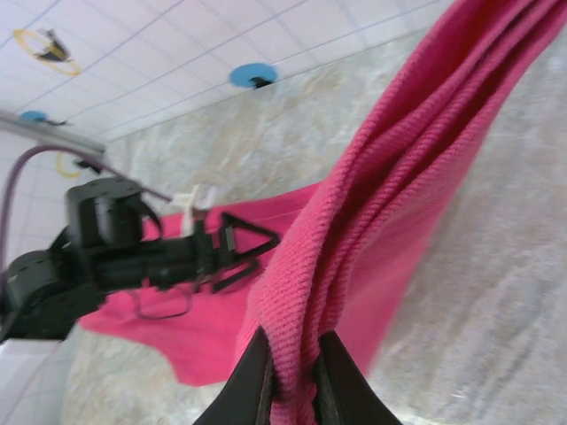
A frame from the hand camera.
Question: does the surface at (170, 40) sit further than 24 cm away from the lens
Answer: Yep

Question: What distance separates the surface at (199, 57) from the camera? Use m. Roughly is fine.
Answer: About 0.52 m

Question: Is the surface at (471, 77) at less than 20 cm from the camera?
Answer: Yep

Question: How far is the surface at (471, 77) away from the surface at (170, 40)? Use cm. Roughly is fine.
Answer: About 48 cm

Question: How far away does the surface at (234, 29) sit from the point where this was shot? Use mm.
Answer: About 455 mm

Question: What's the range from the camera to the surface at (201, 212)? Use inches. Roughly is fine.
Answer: About 17 in

